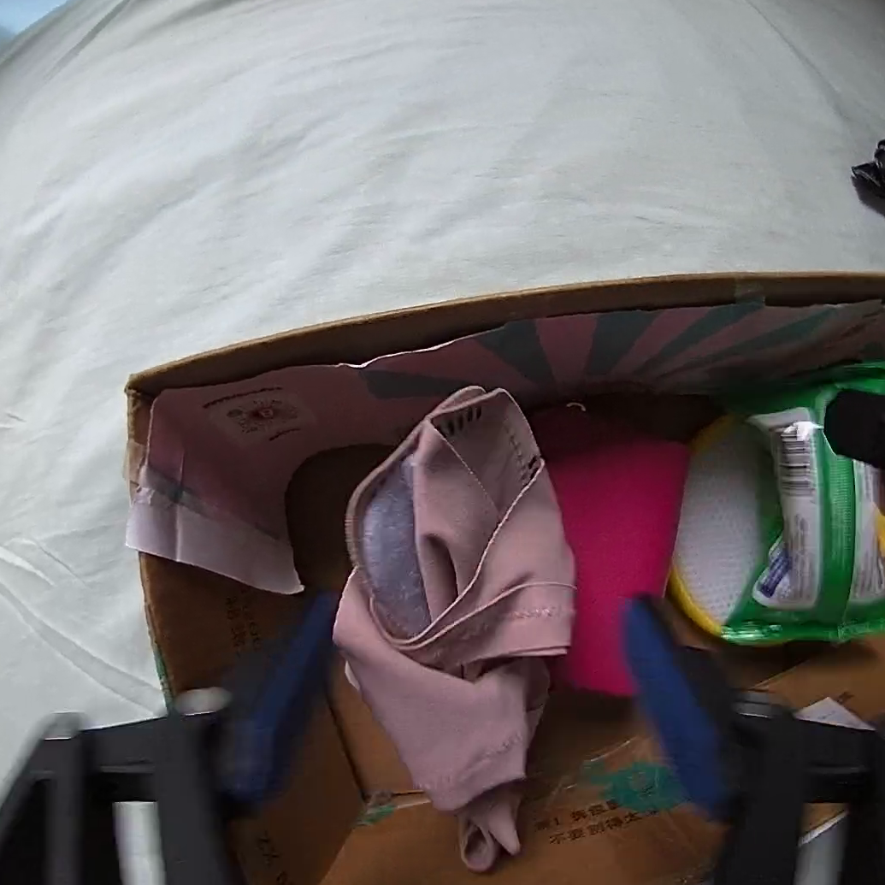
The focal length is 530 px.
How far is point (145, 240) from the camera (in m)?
0.218
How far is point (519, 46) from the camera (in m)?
0.240
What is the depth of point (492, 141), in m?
0.230
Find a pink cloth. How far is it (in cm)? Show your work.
Position in the image: (616, 479)
Edge pixels: (569, 685), (614, 422)
Size in the image = √((614 − 569)² + (685 − 422)²) = 267 px
True size ≈ 9.2 cm
Distance = focal length × true size ÷ size in the image = 530 × 9.2 ÷ 267 = 18.3 cm
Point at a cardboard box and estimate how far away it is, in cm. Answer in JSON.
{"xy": [351, 861], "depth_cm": 13.9}
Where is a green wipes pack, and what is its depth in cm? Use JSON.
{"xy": [782, 537], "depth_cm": 18.4}
